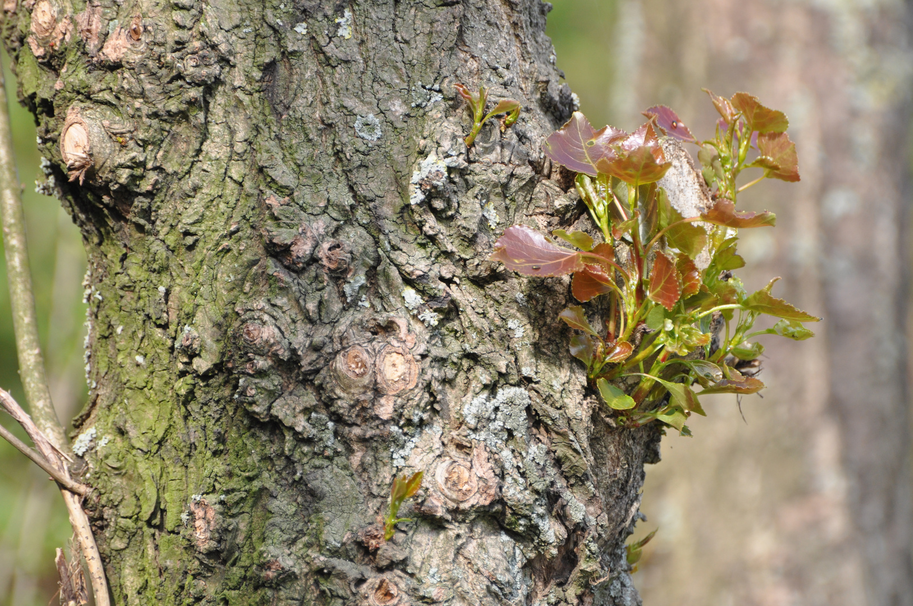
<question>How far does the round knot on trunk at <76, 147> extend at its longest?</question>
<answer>3.3 cm</answer>
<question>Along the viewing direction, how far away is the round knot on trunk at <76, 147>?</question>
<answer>32.3 cm</answer>
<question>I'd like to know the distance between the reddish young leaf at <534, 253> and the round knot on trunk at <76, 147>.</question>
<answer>21.8 cm</answer>
